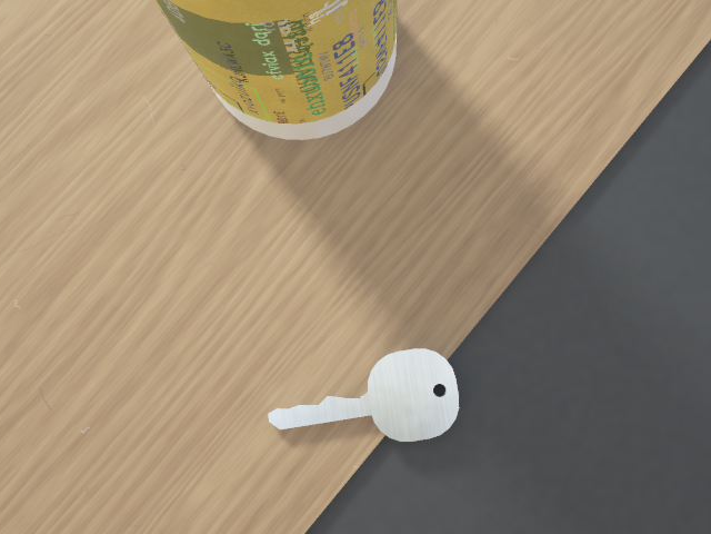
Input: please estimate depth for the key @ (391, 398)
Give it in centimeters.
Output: Maybe 20.3 cm.
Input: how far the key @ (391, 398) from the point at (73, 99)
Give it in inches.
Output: About 5.7 in.
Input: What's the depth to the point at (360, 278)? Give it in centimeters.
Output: Somewhere near 21.2 cm.
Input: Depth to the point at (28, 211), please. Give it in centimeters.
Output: 22.2 cm, roughly.
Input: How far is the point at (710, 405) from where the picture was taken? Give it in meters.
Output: 0.203 m.
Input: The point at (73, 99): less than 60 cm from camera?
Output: Yes.
